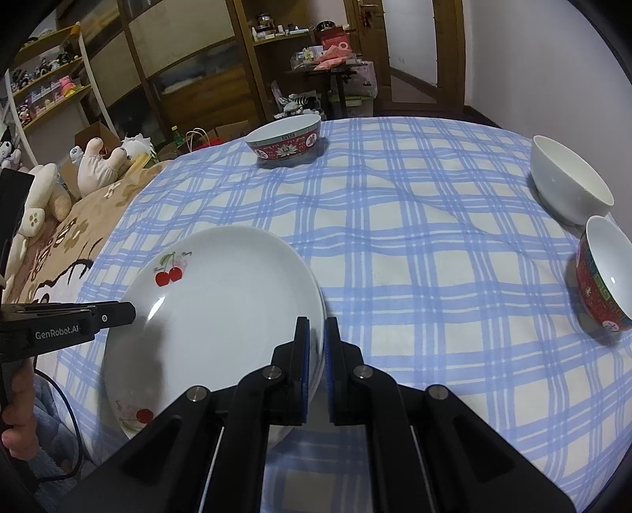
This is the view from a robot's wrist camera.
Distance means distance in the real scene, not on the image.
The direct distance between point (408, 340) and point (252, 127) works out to 58.2 inches.
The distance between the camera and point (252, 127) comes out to 49.9 inches.
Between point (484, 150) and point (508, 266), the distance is 9.0 inches.
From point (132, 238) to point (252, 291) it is 10.0 inches.
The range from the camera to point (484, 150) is 10.6 inches.
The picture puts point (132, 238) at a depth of 11.3 inches.
